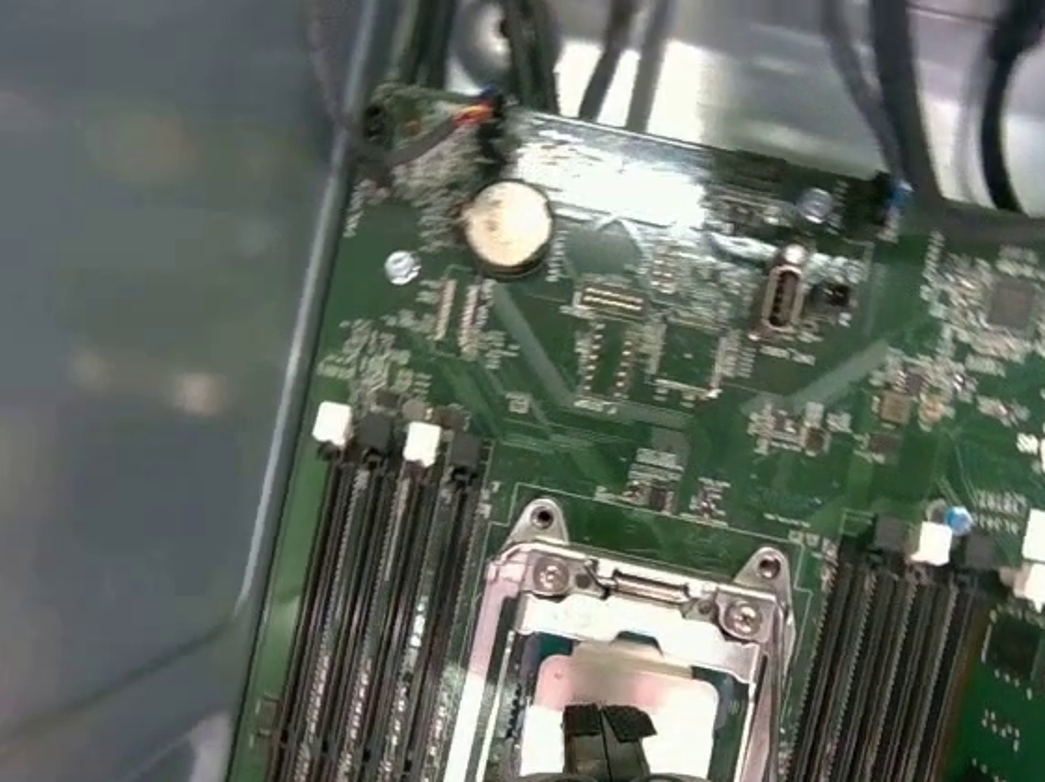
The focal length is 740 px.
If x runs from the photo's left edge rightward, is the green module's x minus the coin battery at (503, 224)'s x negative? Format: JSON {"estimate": "no"}
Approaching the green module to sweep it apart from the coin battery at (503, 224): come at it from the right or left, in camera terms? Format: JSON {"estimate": "left"}
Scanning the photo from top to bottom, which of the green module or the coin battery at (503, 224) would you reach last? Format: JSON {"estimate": "the green module"}
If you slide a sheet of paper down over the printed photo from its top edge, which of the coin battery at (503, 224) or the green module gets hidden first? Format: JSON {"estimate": "the coin battery"}
